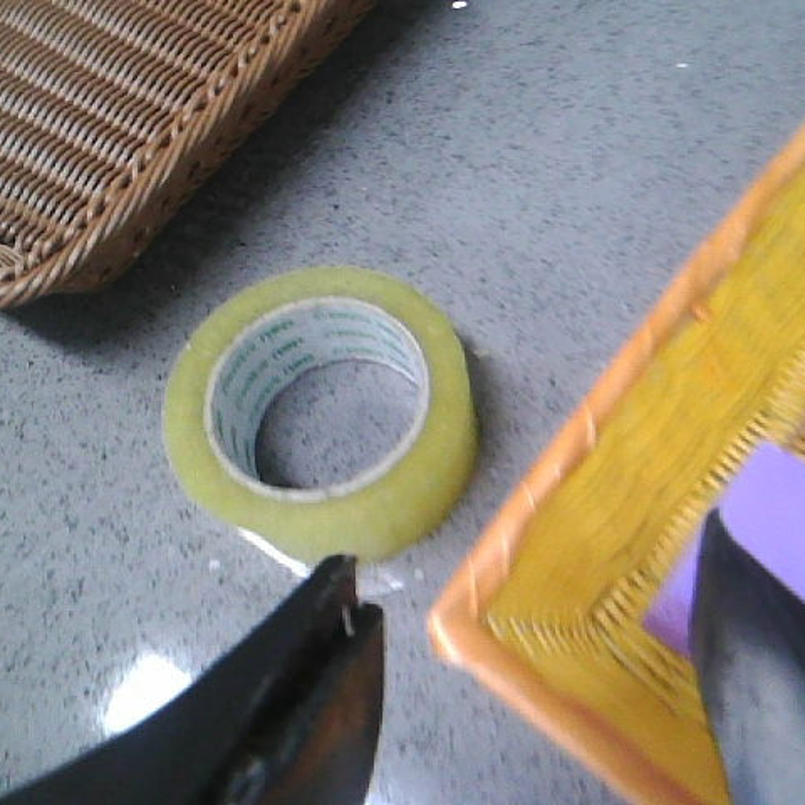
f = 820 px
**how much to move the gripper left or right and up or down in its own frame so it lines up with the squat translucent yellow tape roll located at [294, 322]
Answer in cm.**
9.1cm left, then 2.1cm down.

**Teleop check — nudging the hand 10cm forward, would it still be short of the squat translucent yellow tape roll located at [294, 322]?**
Yes.

